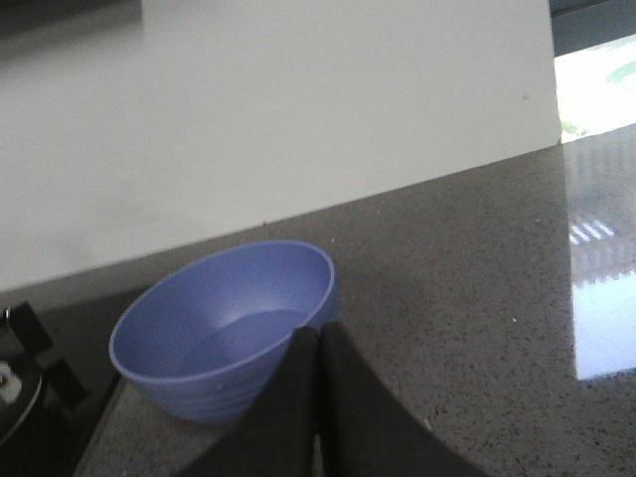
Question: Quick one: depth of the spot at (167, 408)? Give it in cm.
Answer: 27.8 cm

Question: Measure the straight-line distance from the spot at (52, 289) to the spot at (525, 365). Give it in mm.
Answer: 537 mm

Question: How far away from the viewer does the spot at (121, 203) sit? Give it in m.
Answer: 0.585 m

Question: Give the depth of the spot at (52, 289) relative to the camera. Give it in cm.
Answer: 59.2 cm

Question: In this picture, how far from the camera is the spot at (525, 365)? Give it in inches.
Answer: 11.6 in

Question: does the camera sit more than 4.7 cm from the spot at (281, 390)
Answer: yes

